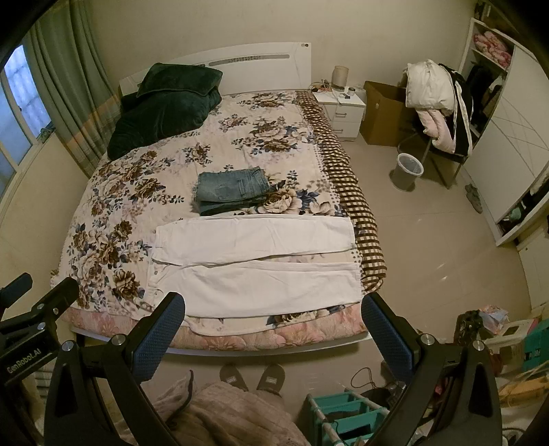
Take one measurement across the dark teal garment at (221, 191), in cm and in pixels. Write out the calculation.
Real span ~ 20.9 cm
Edge pixels: (195, 194), (268, 187)
Span in pixels = sqrt((268 - 195)**2 + (194 - 187)**2) = 73 px
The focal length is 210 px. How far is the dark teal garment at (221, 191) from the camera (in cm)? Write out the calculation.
Distance = focal length * real span / span in pixels = 210 * 20.9 / 73 = 60.1 cm
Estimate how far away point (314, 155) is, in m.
0.716
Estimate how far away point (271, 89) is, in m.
1.071
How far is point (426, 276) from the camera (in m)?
0.821
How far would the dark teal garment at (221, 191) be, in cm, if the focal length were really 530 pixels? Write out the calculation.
Distance = focal length * real span / span in pixels = 530 * 20.9 / 73 = 151.7 cm
